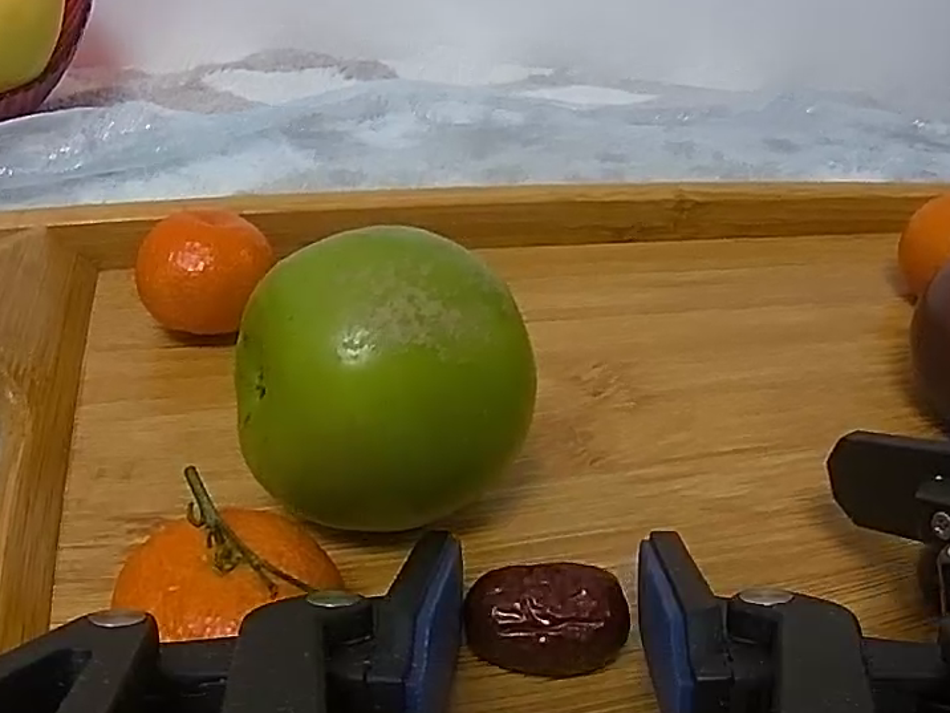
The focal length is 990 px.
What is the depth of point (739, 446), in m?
0.236
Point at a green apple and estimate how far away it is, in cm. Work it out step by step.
Position in the image: (381, 360)
Endpoints: (376, 228), (395, 531)
Apparent span = sqrt((395 - 376)**2 + (531 - 228)**2) = 304 px
Actual span ~ 5.7 cm
Distance from the camera = focal length * actual span / apparent span = 990 * 5.7 / 304 = 18.6 cm
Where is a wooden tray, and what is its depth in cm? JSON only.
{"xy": [713, 331], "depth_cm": 28.1}
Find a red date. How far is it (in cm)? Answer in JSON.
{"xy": [544, 618], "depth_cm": 16.4}
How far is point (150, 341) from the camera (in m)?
0.245
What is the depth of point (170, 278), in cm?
23.6
